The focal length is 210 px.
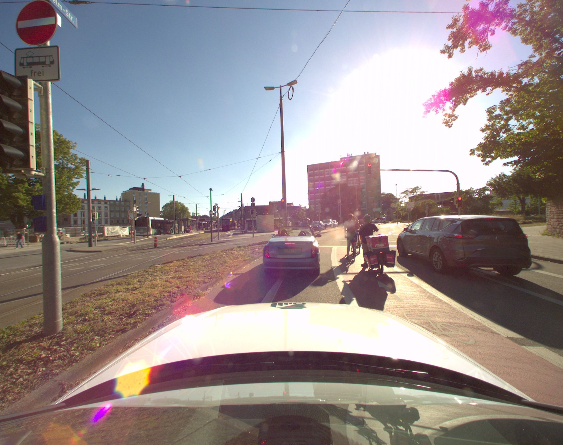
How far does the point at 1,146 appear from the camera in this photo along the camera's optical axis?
2.67m

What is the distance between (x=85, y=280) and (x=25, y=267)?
614 cm

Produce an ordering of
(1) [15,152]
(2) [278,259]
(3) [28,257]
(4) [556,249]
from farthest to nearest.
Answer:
(3) [28,257]
(4) [556,249]
(2) [278,259]
(1) [15,152]

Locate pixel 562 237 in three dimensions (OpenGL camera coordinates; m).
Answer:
(16.85, -0.88, -12.61)

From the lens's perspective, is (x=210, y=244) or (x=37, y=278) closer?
(x=37, y=278)

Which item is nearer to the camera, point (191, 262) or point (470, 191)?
point (191, 262)

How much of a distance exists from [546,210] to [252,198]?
2489 cm

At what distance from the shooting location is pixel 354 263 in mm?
7772

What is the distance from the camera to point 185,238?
96.1 feet

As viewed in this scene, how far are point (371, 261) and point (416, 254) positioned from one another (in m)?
2.64

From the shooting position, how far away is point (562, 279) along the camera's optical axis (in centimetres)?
515

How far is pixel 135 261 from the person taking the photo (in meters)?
10.0

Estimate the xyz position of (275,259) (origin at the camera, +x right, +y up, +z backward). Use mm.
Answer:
(-170, -999, -5867)

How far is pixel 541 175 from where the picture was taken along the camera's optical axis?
12.7 m

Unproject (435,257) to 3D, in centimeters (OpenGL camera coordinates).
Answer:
(453, -101, -627)

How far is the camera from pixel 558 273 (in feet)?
19.0

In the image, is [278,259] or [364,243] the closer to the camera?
[278,259]

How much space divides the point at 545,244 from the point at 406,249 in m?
8.18

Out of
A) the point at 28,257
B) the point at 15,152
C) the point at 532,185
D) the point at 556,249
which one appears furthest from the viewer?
the point at 28,257

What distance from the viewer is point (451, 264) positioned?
5605 mm

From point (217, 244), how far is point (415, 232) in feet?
44.7

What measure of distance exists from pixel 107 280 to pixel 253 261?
452 cm

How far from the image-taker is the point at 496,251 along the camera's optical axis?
5.20 m
